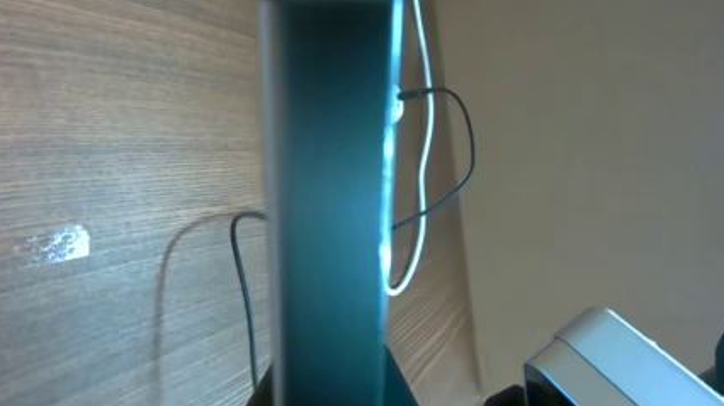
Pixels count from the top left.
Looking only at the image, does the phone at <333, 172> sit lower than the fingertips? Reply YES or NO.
NO

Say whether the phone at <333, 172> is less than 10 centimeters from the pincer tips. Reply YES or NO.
YES

